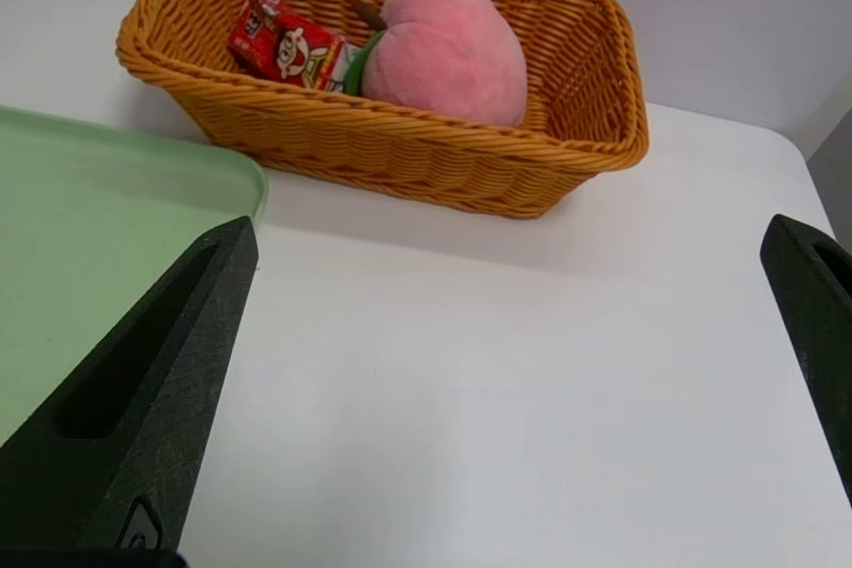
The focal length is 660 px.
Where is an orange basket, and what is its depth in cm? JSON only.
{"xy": [351, 140], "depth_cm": 37.0}
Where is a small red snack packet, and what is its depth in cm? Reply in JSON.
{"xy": [297, 54], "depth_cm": 41.2}
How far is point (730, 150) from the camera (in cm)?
53.1
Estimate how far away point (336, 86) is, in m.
0.415
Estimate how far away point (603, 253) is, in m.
0.429
